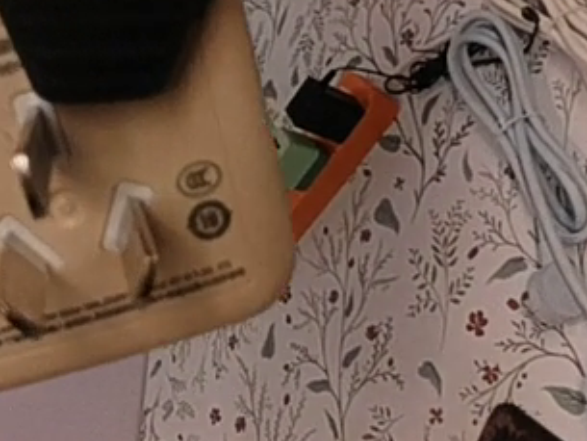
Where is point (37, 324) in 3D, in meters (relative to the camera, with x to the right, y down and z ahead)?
(-0.032, 0.014, 0.079)

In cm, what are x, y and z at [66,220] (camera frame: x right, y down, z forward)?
(-2.8, 0.0, 7.7)

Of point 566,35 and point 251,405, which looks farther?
point 251,405

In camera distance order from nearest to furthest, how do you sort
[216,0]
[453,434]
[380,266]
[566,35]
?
1. [216,0]
2. [566,35]
3. [453,434]
4. [380,266]

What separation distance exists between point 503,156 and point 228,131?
1.280 ft

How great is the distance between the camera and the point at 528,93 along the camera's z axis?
41.2 cm

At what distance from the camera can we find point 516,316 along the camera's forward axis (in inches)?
15.92

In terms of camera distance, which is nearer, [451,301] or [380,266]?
[451,301]

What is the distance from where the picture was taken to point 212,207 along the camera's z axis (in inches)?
3.25

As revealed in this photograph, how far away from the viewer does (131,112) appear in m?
0.074

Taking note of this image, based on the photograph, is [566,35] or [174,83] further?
[566,35]

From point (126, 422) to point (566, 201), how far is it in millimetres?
525

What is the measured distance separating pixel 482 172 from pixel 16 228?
16.12 inches

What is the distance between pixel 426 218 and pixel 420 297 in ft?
0.189

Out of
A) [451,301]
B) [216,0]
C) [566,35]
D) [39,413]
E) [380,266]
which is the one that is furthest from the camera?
[39,413]

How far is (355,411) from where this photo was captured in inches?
19.21

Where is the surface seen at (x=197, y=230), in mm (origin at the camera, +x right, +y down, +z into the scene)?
(-12, 1, 83)

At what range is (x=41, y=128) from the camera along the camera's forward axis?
0.230 ft

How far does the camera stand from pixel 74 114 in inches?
2.86

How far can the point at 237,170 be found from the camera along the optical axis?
8.1 centimetres

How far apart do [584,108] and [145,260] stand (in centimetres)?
38.3

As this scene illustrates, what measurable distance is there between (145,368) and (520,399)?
46.1 cm

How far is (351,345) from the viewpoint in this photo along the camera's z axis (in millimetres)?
507
